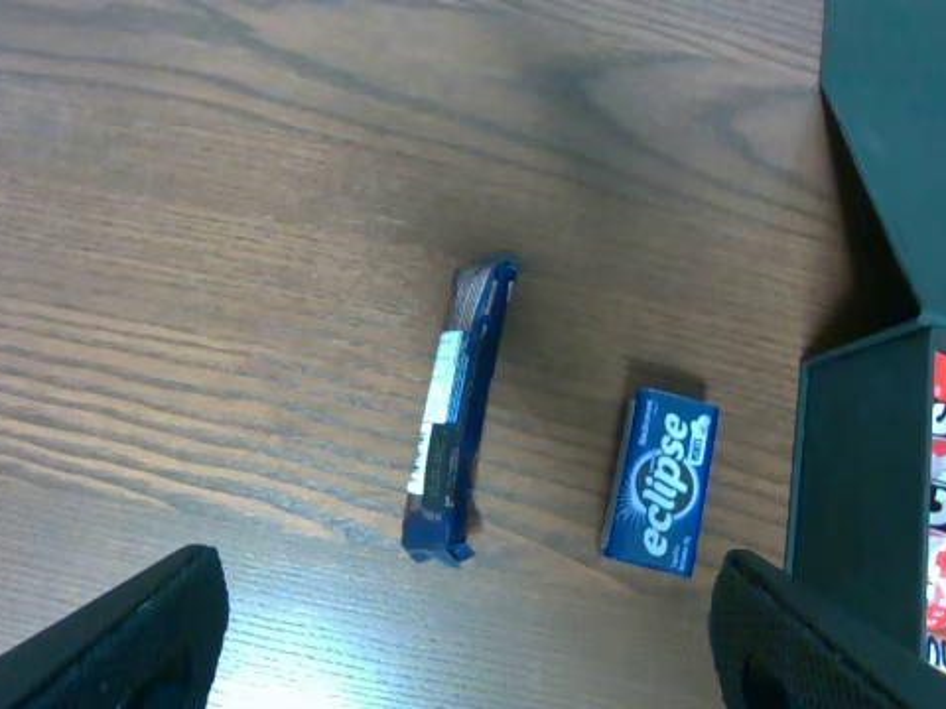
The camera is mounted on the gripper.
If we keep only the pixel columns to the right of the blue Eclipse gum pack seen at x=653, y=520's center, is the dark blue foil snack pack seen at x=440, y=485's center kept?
No.
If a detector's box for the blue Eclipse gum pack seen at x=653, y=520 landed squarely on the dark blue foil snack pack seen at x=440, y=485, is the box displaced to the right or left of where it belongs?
Left.
